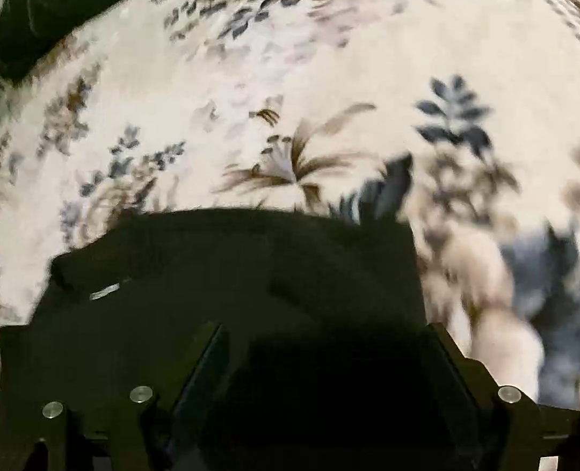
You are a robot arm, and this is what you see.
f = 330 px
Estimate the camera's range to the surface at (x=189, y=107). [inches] approx. 9.1in
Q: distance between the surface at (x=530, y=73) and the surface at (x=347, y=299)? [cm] approx. 16.8cm
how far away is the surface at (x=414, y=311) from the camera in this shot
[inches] approx. 5.2in
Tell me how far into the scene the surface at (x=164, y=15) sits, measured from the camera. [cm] approx. 32.3cm
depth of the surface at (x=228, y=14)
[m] approx. 0.261m
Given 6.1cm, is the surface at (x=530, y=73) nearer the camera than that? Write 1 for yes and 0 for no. 0
